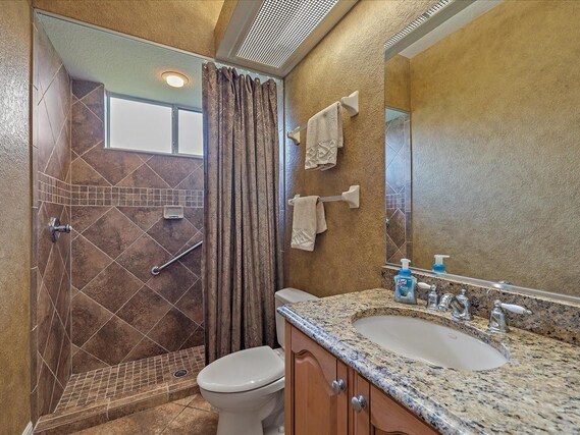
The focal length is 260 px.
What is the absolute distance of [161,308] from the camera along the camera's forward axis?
2.30 m

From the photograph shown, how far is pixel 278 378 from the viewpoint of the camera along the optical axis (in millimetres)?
1323

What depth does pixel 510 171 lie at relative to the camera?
0.84 metres

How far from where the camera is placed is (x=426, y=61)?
110cm

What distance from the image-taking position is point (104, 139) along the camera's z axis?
2129 mm

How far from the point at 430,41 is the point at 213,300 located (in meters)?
1.83

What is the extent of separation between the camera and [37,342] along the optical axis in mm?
1386

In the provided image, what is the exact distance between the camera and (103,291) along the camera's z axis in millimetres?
2111

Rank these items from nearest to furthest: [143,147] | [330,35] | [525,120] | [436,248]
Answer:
[525,120] < [436,248] < [330,35] < [143,147]

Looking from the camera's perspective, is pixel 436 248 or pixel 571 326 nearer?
pixel 571 326

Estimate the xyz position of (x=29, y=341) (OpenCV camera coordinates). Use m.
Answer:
(-1.31, 0.63, 1.32)

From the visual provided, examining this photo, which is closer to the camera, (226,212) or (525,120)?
(525,120)

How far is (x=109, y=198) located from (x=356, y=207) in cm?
200

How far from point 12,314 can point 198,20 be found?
202 cm

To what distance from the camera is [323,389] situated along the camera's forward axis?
2.44ft

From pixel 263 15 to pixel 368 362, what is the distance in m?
1.74

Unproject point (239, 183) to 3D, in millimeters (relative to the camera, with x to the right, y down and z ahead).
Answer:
(-361, -240, 1848)

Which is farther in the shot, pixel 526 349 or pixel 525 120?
pixel 525 120

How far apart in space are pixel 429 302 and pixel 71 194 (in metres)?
2.49

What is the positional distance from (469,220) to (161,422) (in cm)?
200

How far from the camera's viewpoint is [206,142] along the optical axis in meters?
1.77

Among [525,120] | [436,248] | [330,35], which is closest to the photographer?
[525,120]

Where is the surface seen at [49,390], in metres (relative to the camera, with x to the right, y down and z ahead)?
(-1.42, 1.03, 1.54)
